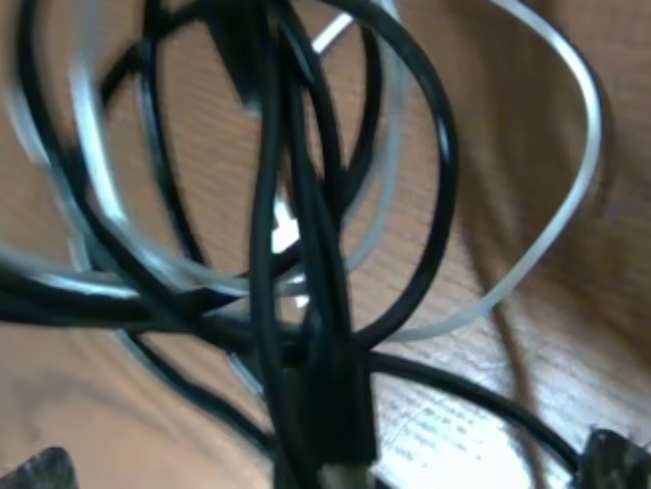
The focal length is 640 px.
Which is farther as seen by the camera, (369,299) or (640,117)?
(369,299)

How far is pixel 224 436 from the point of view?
0.220m

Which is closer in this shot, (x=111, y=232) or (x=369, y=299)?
(x=111, y=232)

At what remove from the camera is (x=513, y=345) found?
167mm

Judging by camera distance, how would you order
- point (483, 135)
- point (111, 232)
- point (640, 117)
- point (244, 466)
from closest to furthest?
point (111, 232)
point (640, 117)
point (483, 135)
point (244, 466)

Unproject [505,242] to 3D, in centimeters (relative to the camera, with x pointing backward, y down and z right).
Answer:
(-17.0, 0.0, 4.7)

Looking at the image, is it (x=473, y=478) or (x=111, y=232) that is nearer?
(x=111, y=232)

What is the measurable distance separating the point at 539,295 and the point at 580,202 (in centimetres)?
2.5

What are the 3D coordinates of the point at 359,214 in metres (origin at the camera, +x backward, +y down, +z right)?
(-0.196, -0.009, 0.010)

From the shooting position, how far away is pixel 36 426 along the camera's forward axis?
0.282m

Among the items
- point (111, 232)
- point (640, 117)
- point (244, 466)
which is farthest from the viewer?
point (244, 466)

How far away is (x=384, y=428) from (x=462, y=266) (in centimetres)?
5.2

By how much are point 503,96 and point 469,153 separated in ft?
0.056

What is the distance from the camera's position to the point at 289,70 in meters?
0.115

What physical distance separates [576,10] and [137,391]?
19.7cm

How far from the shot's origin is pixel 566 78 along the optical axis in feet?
0.542

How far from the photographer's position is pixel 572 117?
16.3cm

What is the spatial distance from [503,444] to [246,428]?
0.292 ft

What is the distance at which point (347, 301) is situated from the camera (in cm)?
11.0

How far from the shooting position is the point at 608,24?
160mm

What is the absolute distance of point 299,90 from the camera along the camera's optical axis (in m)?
0.116

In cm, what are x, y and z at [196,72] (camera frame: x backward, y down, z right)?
(-24.0, -6.4, -4.8)
